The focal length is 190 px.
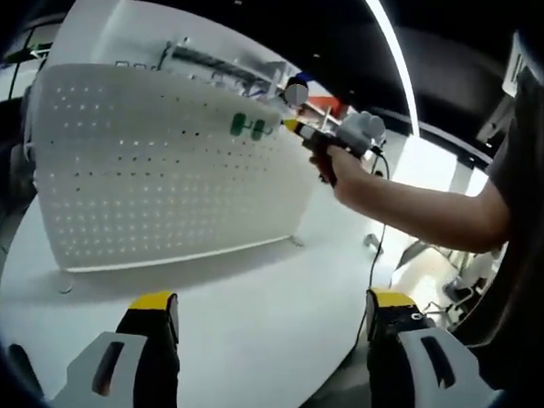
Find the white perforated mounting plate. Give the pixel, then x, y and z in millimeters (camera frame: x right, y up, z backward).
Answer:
(158,172), at (-192, 54, -284)

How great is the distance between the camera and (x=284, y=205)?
0.569 m

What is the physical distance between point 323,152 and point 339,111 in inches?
190.64

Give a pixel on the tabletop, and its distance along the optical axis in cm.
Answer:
[247,319], 32.0 cm

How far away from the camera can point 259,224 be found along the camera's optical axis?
0.532 metres

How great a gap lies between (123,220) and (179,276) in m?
0.165

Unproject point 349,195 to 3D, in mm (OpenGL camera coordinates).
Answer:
(115, 12, -275)

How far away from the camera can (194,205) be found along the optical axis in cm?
36.6

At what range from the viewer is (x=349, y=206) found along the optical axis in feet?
0.938

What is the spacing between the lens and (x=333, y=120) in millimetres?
3797

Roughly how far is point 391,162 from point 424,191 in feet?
18.014

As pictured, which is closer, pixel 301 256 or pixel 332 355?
pixel 332 355

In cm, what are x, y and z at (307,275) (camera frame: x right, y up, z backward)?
(9.8, -19.7, -50.7)

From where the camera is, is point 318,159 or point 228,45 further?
point 228,45

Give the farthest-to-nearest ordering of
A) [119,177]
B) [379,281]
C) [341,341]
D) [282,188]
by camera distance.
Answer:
[379,281]
[282,188]
[341,341]
[119,177]

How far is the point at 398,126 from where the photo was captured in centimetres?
436.6

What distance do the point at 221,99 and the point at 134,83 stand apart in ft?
0.512

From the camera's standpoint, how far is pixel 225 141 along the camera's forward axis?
34.5 cm

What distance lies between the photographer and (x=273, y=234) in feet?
1.978
